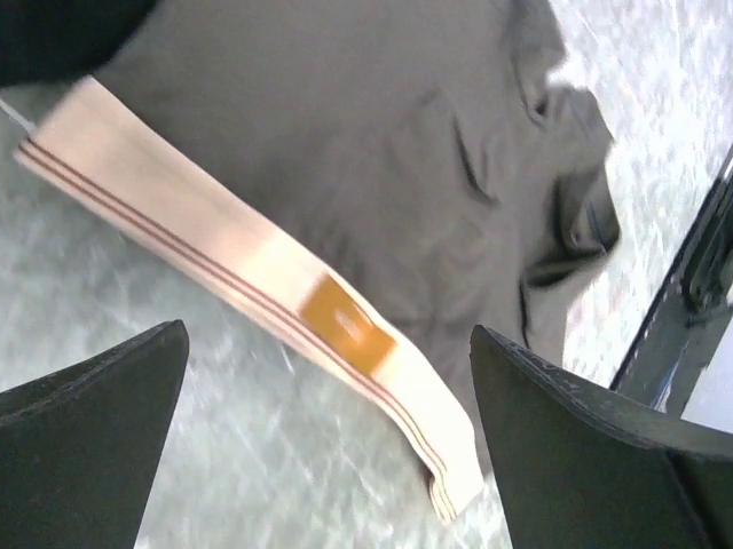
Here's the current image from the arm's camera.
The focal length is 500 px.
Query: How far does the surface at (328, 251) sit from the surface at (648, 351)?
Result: 32.7cm
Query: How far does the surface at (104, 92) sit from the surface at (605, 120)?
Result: 31.5cm
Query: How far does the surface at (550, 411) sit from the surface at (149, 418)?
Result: 9.3cm
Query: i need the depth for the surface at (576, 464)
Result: 8.2cm
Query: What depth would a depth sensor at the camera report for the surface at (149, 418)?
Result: 12.0cm
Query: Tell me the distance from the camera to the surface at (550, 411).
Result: 9.2cm
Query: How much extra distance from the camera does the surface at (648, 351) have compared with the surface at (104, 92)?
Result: 25.5cm
